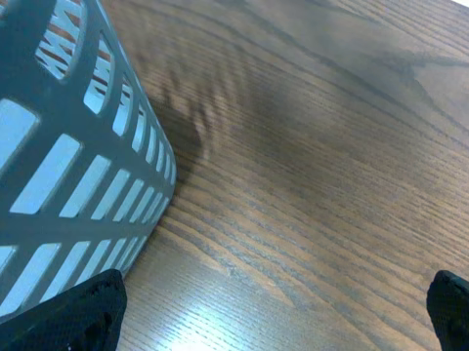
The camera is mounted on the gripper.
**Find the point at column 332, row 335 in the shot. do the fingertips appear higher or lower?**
higher

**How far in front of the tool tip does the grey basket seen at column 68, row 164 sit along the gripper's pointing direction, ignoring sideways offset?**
2.0 cm

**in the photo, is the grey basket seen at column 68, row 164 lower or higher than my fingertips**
higher

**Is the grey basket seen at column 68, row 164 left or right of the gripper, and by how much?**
left: 6.4 cm

